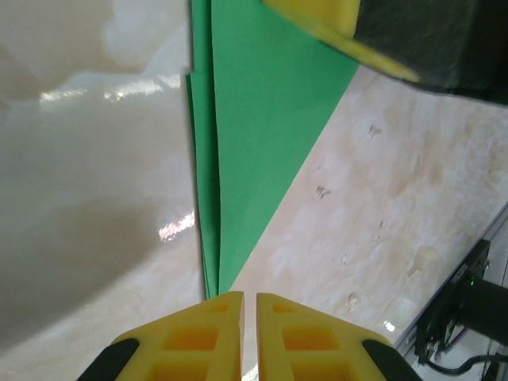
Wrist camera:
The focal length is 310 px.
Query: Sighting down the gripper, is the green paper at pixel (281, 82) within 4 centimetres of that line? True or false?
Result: false
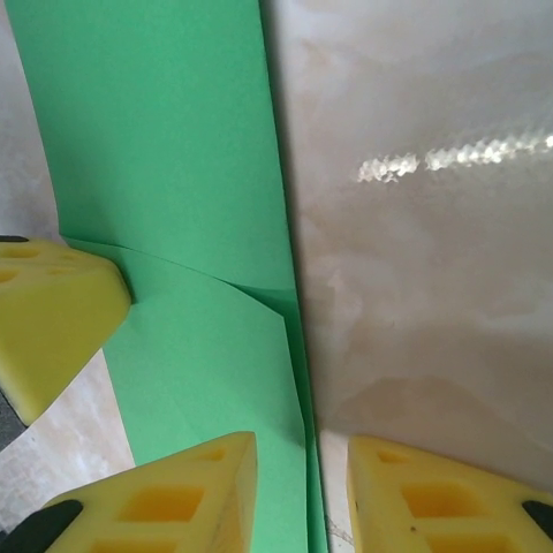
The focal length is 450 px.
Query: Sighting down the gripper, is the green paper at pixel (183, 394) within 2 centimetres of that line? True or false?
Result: false
